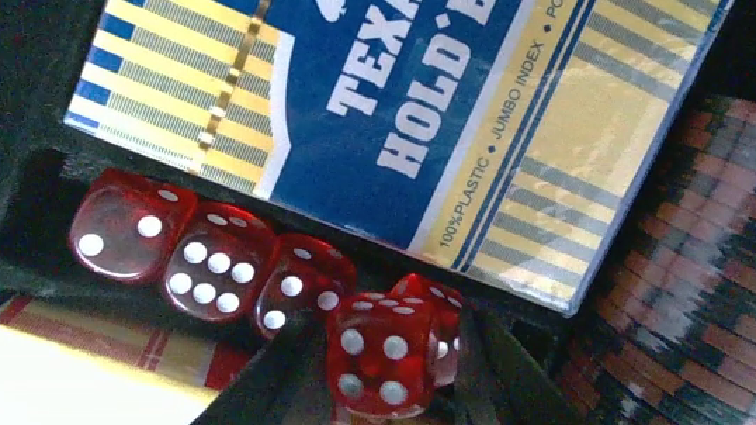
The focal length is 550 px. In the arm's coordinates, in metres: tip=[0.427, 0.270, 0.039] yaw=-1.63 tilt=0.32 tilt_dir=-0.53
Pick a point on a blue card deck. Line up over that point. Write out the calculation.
Blue card deck: at (402, 44)
Where the gripper would land: (393, 338)
Gap right in the image ~ 0.001 m
Gap up in the image ~ 0.050 m
Image right, in the arm's axes = (cos(yaw), sin(yaw)) = (cos(-1.63), sin(-1.63)) = (-0.059, -0.998)
Image up, in the arm's axes = (-sin(yaw), cos(yaw)) = (0.998, -0.059)
Move = gap right * image right + gap up * image up = 0.001 * (-0.059, -0.998) + 0.050 * (0.998, -0.059) = (0.050, -0.004) m
New position = tip + move = (0.427, 0.270) + (0.050, -0.004) = (0.477, 0.266) m
Distance to move = sqrt(0.050**2 + (-0.004)**2) = 0.050 m
Lined up to begin with (within 0.02 m)? 0.050 >= 0.02, so no
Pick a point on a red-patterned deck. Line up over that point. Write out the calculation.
Red-patterned deck: at (70, 397)
Where the gripper would land: (393, 338)
Gap right in the image ~ -0.052 m
Gap up in the image ~ -0.005 m
Image right, in the arm's axes = (cos(yaw), sin(yaw)) = (cos(-1.63), sin(-1.63)) = (-0.059, -0.998)
Image up, in the arm's axes = (-sin(yaw), cos(yaw)) = (0.998, -0.059)
Move = gap right * image right + gap up * image up = -0.052 * (-0.059, -0.998) + (-0.005) * (0.998, -0.059) = (-0.002, 0.052) m
New position = tip + move = (0.427, 0.270) + (-0.002, 0.052) = (0.425, 0.322) m
Distance to move = sqrt((-0.002)**2 + 0.052**2) = 0.052 m
Lined up to begin with (within 0.02 m)? 0.052 >= 0.02, so no
